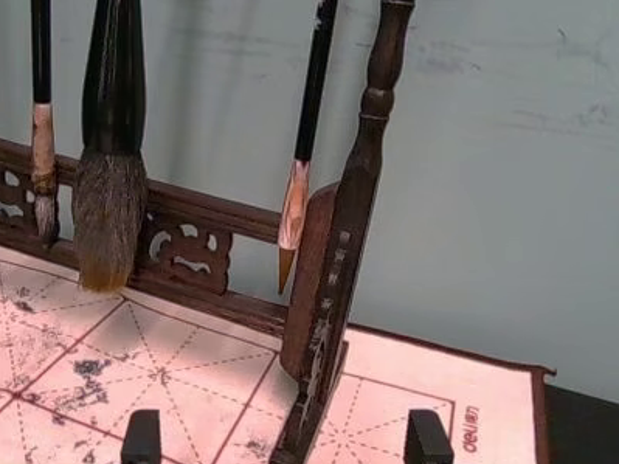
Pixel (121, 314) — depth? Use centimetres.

~36.0 cm

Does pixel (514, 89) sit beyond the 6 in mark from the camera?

yes

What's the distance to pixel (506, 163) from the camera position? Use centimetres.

~34.8 cm

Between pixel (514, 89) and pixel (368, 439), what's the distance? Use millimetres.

~197 mm

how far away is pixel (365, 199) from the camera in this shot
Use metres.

~0.247 m

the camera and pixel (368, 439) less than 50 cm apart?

yes

